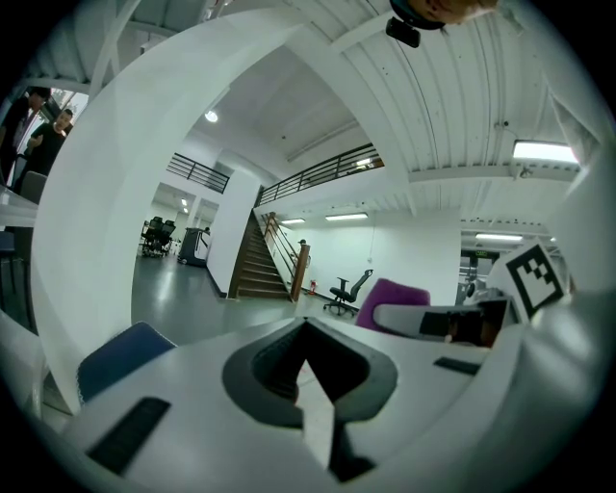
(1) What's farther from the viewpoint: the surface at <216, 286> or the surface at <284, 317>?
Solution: surface at <216, 286>
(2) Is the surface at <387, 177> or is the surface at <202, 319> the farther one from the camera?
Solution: surface at <387, 177>
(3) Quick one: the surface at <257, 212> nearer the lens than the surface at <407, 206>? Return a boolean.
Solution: False
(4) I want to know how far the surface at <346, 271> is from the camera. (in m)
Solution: 3.39
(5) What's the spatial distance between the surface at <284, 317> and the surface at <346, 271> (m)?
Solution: 2.04
